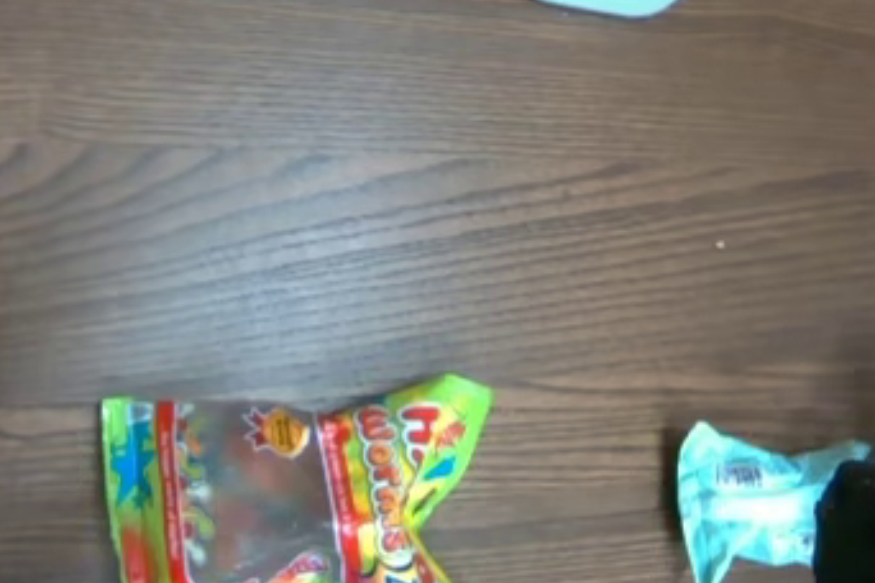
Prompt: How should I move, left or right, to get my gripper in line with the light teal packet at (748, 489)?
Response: right

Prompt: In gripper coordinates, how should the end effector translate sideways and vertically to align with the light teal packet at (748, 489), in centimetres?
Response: 20.0 right; 25.0 down

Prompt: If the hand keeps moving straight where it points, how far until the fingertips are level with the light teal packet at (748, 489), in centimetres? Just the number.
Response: 25.7

